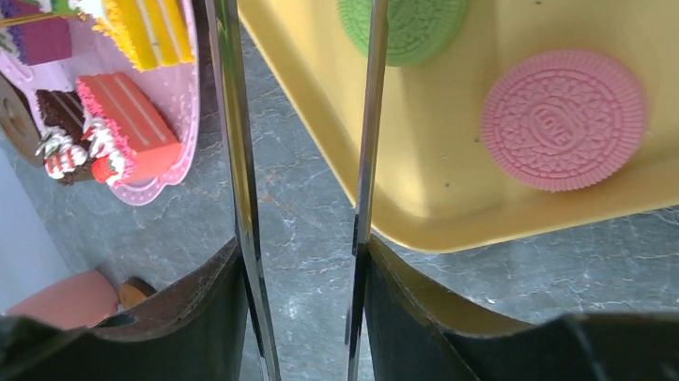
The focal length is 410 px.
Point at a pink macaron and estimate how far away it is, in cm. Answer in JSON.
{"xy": [565, 103], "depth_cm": 12.1}
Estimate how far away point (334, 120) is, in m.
0.179
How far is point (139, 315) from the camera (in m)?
0.077
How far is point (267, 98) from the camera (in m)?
0.204
